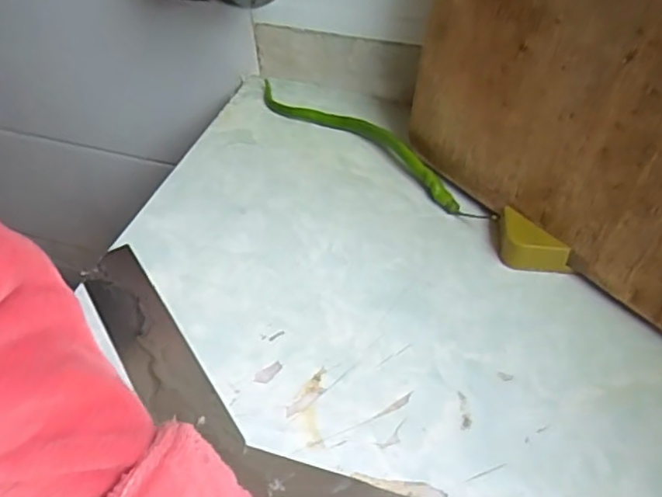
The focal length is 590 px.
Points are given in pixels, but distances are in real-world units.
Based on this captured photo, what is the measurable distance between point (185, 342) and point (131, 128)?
1.590ft

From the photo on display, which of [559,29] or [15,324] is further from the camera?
[559,29]

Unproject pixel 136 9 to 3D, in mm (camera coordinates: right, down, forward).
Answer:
(-227, -278, 686)

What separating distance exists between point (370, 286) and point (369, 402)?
0.101 meters

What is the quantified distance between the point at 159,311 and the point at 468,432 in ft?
0.816

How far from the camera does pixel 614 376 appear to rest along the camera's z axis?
0.410 m

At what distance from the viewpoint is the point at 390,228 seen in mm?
512

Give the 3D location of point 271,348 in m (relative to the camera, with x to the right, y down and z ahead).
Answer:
(-0.044, 0.074, 0.436)

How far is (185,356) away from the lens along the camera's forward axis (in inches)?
17.13

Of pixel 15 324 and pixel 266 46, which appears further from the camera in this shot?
pixel 266 46

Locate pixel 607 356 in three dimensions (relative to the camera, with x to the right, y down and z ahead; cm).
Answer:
(19.7, 7.7, 42.0)

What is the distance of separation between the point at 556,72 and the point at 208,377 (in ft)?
1.070

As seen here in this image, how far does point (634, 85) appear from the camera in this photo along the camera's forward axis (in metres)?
0.370

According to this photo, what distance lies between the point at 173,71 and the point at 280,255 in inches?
14.61

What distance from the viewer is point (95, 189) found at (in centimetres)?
89.7

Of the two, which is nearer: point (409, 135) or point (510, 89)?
point (510, 89)

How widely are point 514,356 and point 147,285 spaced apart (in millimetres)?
293

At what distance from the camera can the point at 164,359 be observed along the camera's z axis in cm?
43.4

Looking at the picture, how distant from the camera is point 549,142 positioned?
43.6 centimetres

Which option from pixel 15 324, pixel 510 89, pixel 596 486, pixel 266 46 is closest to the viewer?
pixel 15 324

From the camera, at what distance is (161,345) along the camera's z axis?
0.442 meters

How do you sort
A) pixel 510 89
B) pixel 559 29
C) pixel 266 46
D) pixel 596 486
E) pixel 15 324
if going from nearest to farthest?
pixel 15 324, pixel 596 486, pixel 559 29, pixel 510 89, pixel 266 46

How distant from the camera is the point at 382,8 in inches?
22.48
